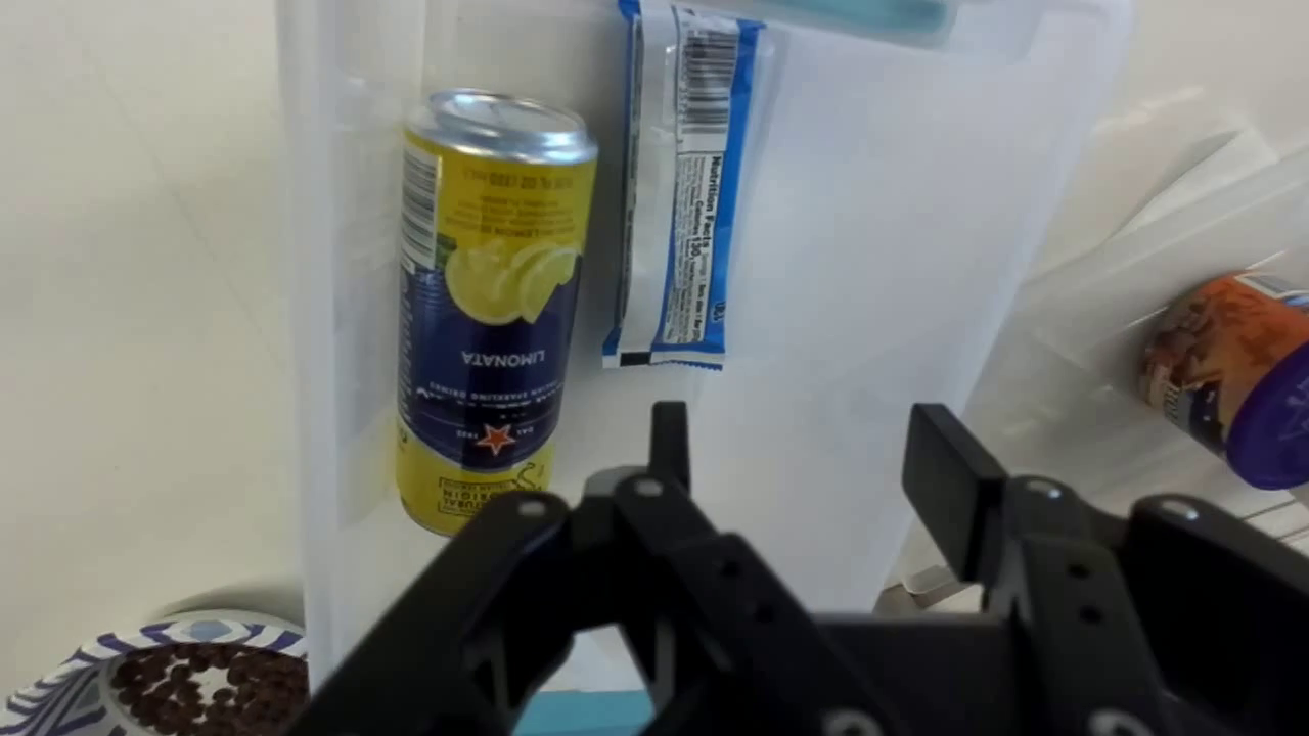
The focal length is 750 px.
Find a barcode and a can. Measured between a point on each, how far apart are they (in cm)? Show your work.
Barcode: pixel (711, 44), depth ~ 24.4 cm
Can: pixel (497, 185), depth ~ 20.9 cm
Gap across the image ~ 8.2 cm
Depth gap = 24.4 - 20.9 = 3.5 cm
Distance = sqrt(gap across the image**2 + depth gap**2) = sqrt(8.2**2 + 3.5**2) = 8.9 cm
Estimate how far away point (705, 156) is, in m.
0.261
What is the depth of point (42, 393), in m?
0.271
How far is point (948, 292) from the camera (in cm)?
33.5
